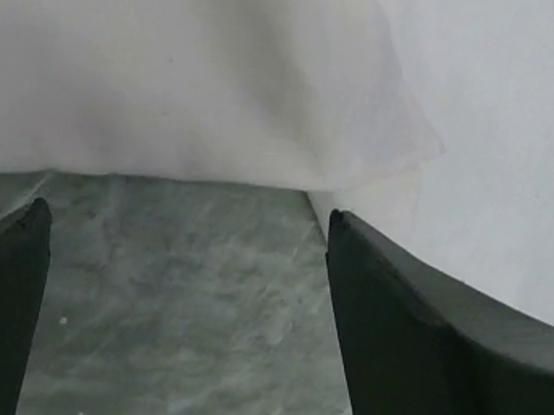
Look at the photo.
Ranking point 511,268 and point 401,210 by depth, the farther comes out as point 511,268.
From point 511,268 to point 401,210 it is 3.7 in.
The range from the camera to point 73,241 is 8.7 in.
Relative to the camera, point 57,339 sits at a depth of 9.2 in.
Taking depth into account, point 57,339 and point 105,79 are 3.9 in apart.
